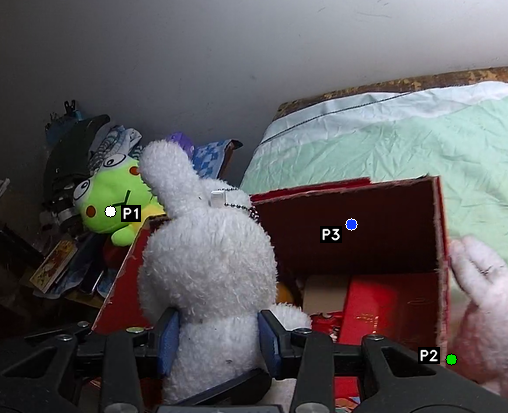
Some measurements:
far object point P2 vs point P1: Point P1
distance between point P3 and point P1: 39 cm
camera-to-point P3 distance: 26 cm
